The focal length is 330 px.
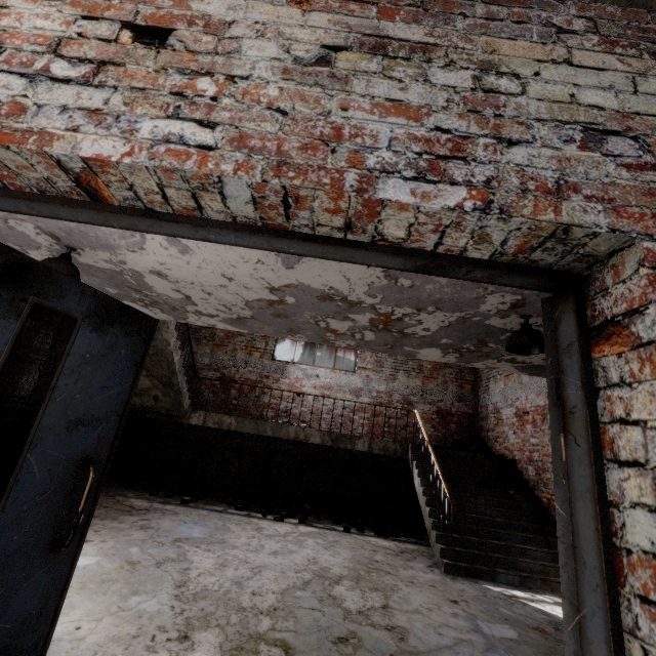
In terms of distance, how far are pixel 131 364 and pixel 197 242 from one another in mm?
1587

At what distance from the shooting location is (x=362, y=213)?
3.09 ft

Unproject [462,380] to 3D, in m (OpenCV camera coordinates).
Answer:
(4.05, 1.59, 9.86)

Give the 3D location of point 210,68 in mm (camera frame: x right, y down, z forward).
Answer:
(-363, -804, 1015)

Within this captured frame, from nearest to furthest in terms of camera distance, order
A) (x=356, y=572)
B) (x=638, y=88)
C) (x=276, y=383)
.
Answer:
(x=638, y=88) < (x=356, y=572) < (x=276, y=383)

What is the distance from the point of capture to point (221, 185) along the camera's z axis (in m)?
0.92

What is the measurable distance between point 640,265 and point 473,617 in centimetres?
440

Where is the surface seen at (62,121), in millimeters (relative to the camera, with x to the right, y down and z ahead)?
(-752, -584, 927)

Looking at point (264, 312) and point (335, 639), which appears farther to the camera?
point (264, 312)

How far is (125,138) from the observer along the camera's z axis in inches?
36.0

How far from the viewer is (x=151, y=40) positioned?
1.05 m

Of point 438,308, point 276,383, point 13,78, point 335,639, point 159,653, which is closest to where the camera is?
point 13,78

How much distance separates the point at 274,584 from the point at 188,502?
144 inches

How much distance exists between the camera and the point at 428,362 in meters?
10.0

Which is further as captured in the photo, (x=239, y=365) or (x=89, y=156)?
(x=239, y=365)

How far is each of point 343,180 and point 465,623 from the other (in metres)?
4.55

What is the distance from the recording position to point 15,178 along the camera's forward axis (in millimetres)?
1028

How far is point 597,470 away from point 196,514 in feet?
21.7

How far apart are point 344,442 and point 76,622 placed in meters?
5.69

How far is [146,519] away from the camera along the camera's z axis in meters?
5.18

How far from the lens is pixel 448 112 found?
0.99 m

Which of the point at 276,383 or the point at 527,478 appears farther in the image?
the point at 276,383

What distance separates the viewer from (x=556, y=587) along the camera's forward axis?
4.85m
